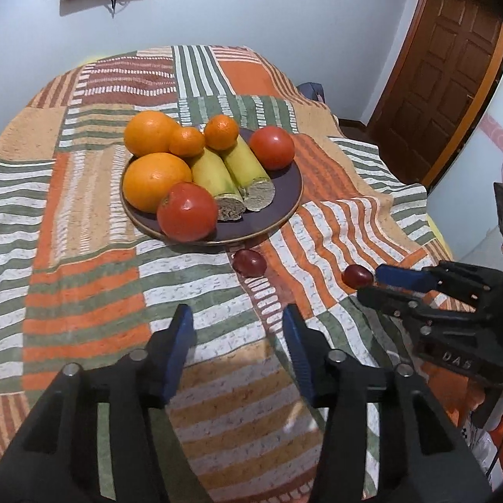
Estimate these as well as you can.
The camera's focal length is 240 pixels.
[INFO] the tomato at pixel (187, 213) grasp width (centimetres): 4.2
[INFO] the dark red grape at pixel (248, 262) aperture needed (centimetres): 2.7
